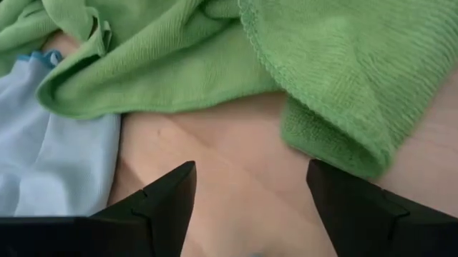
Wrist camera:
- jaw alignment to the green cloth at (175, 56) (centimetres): left: 4.8, then up: 4.7
